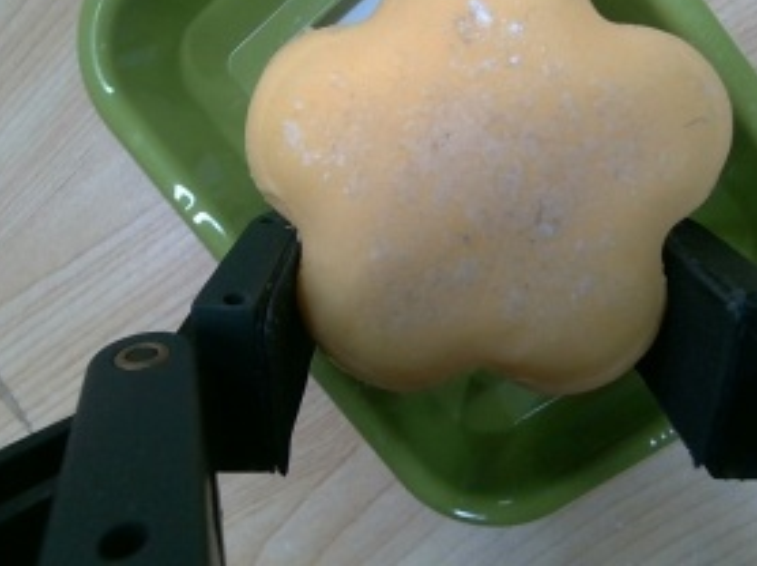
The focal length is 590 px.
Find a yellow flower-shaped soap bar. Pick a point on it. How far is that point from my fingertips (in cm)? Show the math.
Where the fingertips would meet: pixel (461, 250), depth ≈ 11.2 cm
Yellow flower-shaped soap bar: pixel (491, 131), depth ≈ 7.5 cm
Forward = object depth − fingertip depth = 7.5 − 11.2 = -3.7 cm
Right of the fingertips ≈ 0.1 cm
Down from the fingertips ≈ -1.6 cm
Straight-line distance = √(forward² + right² + down²) = √((-3.7)² + 0.1² + (-1.6)²) = 4.0 cm
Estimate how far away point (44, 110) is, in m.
0.147
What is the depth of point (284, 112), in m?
0.078
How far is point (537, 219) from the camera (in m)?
0.078
